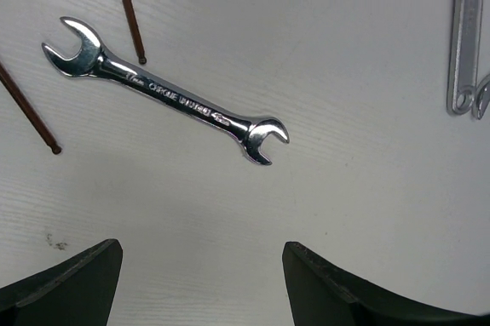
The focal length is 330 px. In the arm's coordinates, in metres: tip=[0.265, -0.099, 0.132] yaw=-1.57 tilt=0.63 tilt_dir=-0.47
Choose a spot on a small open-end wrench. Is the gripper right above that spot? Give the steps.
Small open-end wrench: pixel (168, 90)
Going straight down, the gripper lands at: (159, 184)
Offset right in the image ≈ 0.008 m
Offset up in the image ≈ 0.068 m
Image right, in the arm's axes = (cos(yaw), sin(yaw)) = (cos(-1.57), sin(-1.57)) = (0.001, -1.000)
Image up, in the arm's axes = (-sin(yaw), cos(yaw)) = (1.000, 0.001)
Move = offset right × image right + offset up × image up = 0.008 × (0.001, -1.000) + 0.068 × (1.000, 0.001) = (0.068, -0.008) m
New position = tip + move = (0.265, -0.099) + (0.068, -0.008) = (0.333, -0.107) m
Length of the move = √(0.068² + (-0.008)²) = 0.068 m
Lined up (within 0.02 m)? 0.068 ≥ 0.02, so no
